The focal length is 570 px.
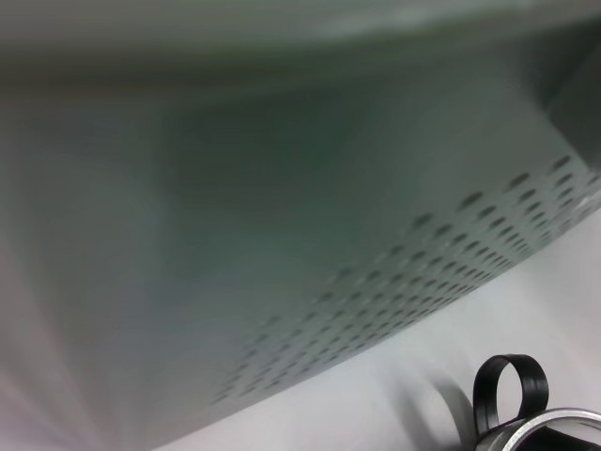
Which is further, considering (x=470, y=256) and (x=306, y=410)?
(x=306, y=410)

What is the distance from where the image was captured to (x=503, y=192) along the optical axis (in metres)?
0.099

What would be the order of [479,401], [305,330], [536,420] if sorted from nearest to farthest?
[305,330], [536,420], [479,401]

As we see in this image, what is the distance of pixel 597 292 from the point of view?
0.870 feet

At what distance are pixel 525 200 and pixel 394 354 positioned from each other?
12.5cm

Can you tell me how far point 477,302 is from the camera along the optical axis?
9.69 inches

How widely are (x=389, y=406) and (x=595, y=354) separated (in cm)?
10.1

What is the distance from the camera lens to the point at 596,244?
27.9 cm

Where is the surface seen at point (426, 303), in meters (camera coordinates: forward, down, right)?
(0.176, 0.023, 0.041)

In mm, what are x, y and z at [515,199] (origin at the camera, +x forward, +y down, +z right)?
(108, -6, 41)

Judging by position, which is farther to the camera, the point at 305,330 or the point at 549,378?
the point at 549,378

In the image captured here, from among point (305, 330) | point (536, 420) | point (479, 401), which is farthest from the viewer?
point (479, 401)

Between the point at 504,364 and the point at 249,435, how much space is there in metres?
0.099

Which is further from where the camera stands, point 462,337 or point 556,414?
point 462,337

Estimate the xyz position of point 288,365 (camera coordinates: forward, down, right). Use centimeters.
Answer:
(15.6, 3.7, -0.1)

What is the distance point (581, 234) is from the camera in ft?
0.919

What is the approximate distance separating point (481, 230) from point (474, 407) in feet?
0.414

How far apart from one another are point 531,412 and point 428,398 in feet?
0.124

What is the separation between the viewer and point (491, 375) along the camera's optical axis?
218 mm

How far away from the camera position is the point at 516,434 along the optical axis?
7.08 inches

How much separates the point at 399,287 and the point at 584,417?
107 mm

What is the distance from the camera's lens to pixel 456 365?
0.229 m

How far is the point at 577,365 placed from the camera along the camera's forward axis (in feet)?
0.800
